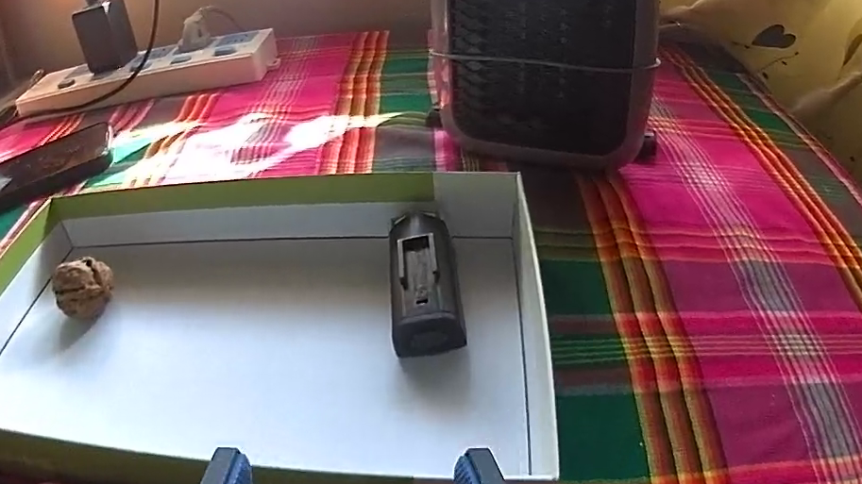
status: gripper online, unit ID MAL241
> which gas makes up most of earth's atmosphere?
Nitrogen makes up most of it, at about 78%.
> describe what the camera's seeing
A shallow white-lined box holding a walnut and a black plastic device sits on a colorful plaid cloth, with a power strip and a dark mesh-fronted appliance behind it.
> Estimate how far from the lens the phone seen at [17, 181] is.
14 inches.
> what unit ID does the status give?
The unit ID is MAL241.
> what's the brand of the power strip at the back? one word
Unknown
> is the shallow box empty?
No, there are a couple of things in it.
